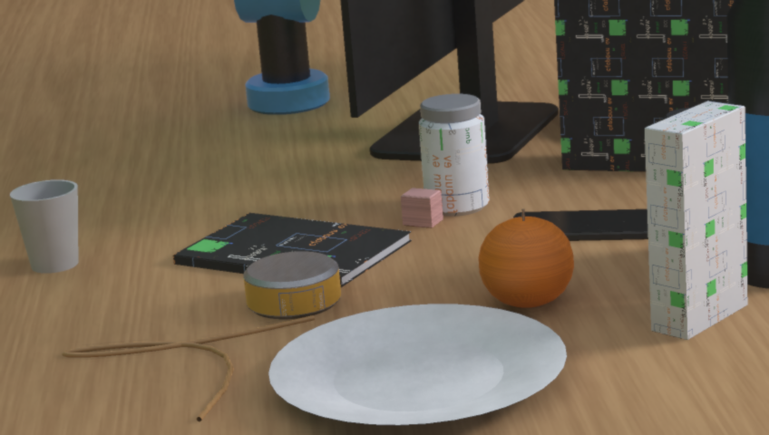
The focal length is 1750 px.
Query: Depth comparison between point x=636, y=52 and the can located at x=292, y=285: which is farther?
A. the can located at x=292, y=285
B. point x=636, y=52
Result: B.
Query: Depth comparison between point x=141, y=423 and the cup located at x=48, y=224: which is farther?
A. the cup located at x=48, y=224
B. point x=141, y=423
Result: A.
Query: Along the viewing direction, how far away is the book located at x=292, y=236?
A. 0.5 metres
B. 0.9 metres
C. 1.7 metres
D. 3.3 metres
Result: C.
Query: I'd like the distance from the camera to the phone located at x=598, y=224.
A. 2.7 metres
B. 1.0 metres
C. 1.7 metres
D. 0.6 metres
Result: C.
Query: Please tell me the depth of point x=165, y=219 as seen from the camera.
A. 1.8 metres
B. 1.1 metres
Result: A.
